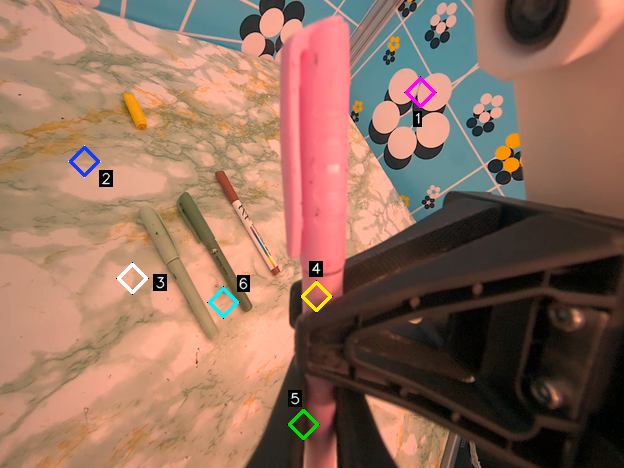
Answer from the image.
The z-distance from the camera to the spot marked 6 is 27.7 cm.
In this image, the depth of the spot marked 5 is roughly 6.8 cm.
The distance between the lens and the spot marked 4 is 7.1 cm.
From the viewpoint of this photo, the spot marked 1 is 61.5 cm away.
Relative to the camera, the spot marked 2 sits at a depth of 25.2 cm.
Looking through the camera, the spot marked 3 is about 23.8 cm away.
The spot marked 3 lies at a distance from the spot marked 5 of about 23.0 cm.
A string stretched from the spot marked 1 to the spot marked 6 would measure 62.6 cm.
